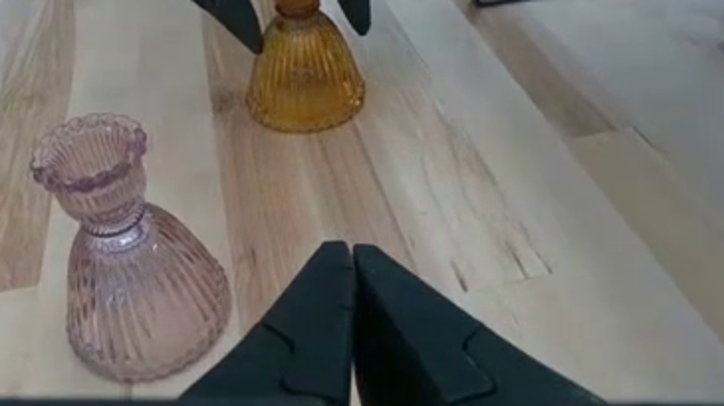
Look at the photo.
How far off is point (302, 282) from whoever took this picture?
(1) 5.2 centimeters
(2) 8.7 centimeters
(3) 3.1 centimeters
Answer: 2
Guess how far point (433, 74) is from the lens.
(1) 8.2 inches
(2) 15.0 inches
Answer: 2
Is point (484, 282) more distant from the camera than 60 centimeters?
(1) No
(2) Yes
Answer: 1
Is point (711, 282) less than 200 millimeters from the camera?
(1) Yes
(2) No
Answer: 2
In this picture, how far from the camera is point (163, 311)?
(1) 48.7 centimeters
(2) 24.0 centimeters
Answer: 2
